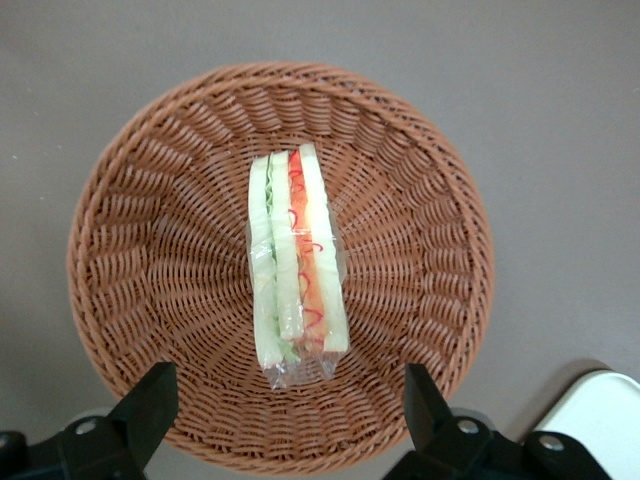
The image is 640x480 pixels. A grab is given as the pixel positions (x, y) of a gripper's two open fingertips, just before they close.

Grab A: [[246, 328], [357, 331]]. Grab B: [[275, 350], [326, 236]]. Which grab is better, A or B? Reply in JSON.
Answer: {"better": "A", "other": "finger_hits_object"}

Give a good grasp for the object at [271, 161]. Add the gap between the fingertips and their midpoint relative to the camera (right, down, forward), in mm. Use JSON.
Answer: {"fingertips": [[235, 303], [359, 261]], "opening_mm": 75, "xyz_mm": [-14, 21, 220]}

